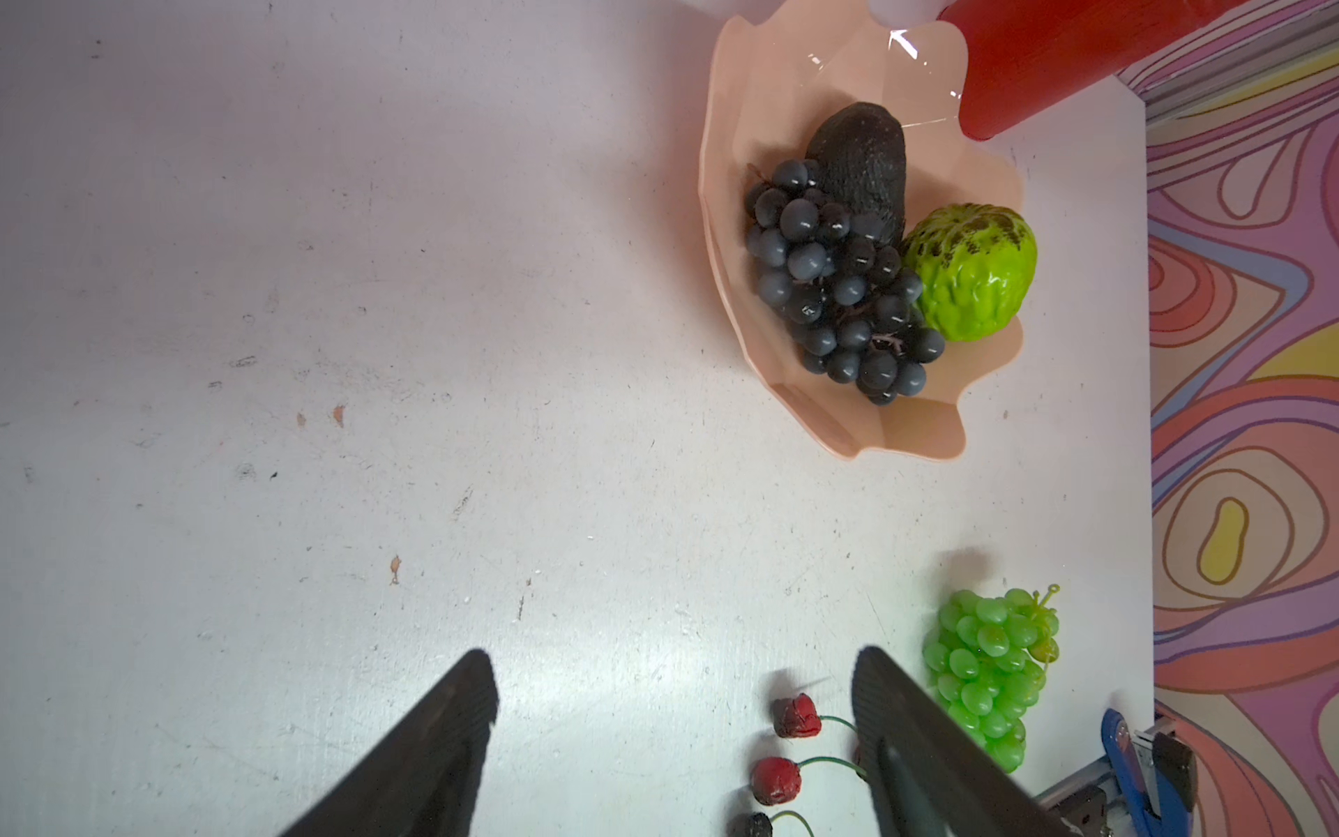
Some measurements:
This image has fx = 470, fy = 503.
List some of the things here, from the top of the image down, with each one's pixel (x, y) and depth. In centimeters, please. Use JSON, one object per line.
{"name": "red cylindrical container", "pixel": [1026, 56], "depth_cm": 33.3}
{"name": "pink scalloped bowl", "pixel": [773, 83], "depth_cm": 25.1}
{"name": "dark avocado", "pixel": [860, 151], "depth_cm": 25.4}
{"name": "green custard apple", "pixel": [976, 264], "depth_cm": 25.3}
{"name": "black grape bunch", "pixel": [840, 283], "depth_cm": 24.3}
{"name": "green grape bunch", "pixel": [988, 660], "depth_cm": 33.4}
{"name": "red cherry", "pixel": [800, 718], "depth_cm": 27.1}
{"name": "red cherry", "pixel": [774, 780], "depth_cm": 26.5}

